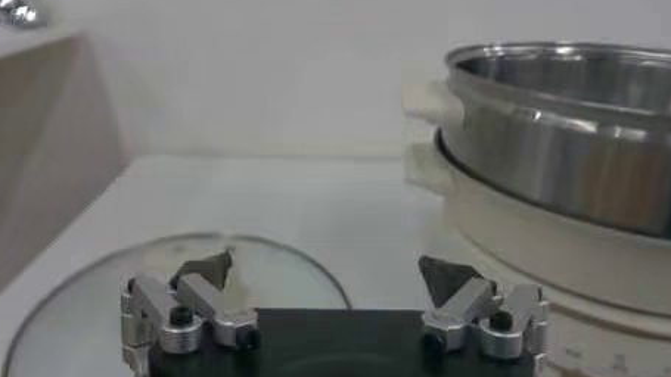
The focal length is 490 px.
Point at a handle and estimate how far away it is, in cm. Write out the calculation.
Position in the image: (429, 102)
Edges: (403, 103), (462, 103)
Size in pixels = 462 - 403 = 59 px
Physical size ~ 4.5 cm
Depth = focal length * physical size / size in pixels = 490 * 4.5 / 59 = 37.4 cm
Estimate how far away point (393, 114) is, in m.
0.74
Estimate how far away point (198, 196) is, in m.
0.65
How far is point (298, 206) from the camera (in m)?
0.63
